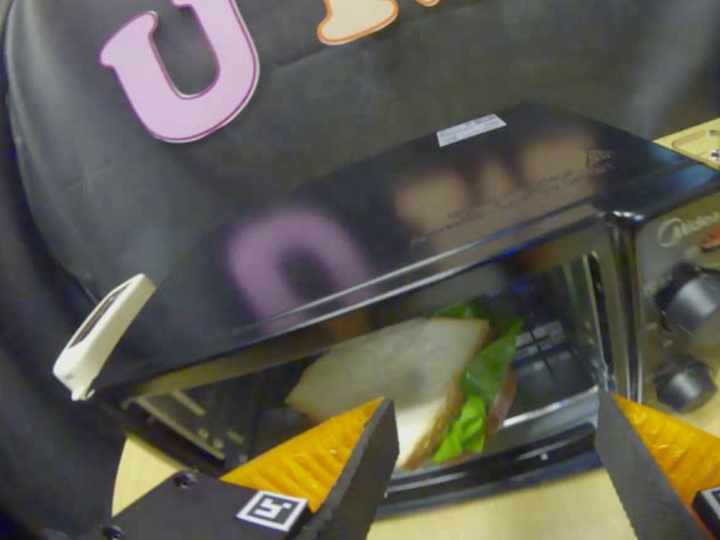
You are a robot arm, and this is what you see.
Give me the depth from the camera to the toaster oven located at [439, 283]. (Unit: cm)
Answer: about 13.2 cm
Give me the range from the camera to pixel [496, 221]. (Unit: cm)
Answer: about 14.2 cm
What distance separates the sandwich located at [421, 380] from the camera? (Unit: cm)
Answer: about 20.8 cm
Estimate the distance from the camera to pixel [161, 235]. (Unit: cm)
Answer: about 73.1 cm
